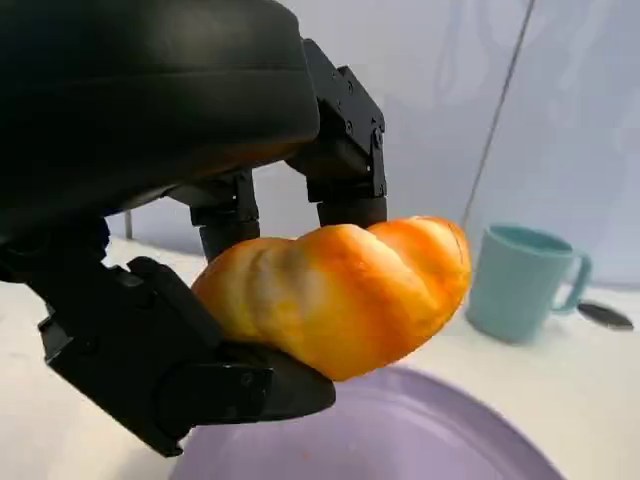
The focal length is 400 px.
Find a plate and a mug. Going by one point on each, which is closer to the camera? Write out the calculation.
Plate: at (396, 424), depth: about 23.8 cm
Mug: at (523, 262), depth: about 31.1 cm
Depths: 23.8 < 31.1
Answer: plate
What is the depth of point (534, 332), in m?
0.342
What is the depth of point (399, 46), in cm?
37.0
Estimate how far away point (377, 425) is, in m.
0.236
